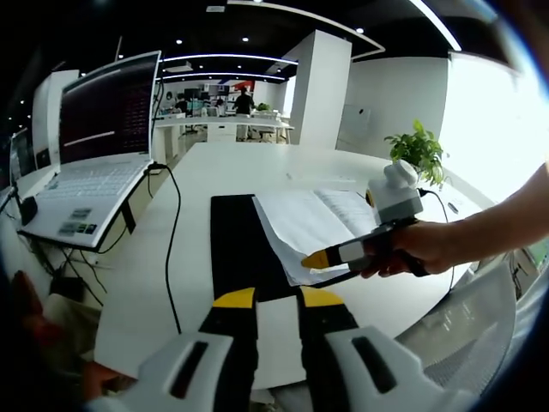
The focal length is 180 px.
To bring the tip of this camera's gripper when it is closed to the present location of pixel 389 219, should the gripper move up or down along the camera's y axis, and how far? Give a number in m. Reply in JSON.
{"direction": "up", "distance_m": 0.042}

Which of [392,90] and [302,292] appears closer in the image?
[302,292]

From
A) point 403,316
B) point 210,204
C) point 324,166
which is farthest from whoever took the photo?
point 324,166

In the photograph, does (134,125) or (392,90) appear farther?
(392,90)

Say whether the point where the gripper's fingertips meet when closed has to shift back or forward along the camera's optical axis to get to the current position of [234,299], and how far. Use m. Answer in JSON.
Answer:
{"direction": "back", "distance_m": 0.024}

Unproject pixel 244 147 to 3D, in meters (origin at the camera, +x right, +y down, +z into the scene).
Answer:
(-0.188, -0.335, 0.988)

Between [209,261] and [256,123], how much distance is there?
8.125 feet

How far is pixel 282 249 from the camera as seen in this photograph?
13.15 inches

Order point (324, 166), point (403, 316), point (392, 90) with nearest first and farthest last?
point (403, 316) → point (324, 166) → point (392, 90)

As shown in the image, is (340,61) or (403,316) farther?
(340,61)

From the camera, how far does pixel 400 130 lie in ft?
7.291

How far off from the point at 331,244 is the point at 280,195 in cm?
22.3

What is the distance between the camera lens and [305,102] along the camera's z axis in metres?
2.574

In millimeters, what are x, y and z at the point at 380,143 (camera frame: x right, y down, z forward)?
(1813, -1083, 2661)

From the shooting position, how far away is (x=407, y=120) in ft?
6.706

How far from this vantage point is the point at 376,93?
251.4 centimetres

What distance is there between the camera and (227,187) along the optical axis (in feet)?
1.748

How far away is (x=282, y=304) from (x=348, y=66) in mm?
3564

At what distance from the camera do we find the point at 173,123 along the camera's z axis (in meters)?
2.062

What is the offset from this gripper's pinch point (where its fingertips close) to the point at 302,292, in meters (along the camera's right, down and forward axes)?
(0.012, -0.005, -0.014)

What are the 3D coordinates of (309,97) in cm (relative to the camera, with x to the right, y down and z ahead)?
(52.5, -175.5, 252.6)

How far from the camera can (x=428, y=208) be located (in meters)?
0.608

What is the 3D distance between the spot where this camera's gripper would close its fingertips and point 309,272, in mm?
189

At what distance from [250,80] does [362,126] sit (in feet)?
15.961

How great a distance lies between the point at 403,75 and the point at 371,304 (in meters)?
3.461

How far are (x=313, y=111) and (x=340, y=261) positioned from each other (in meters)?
3.007

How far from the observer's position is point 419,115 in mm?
1812
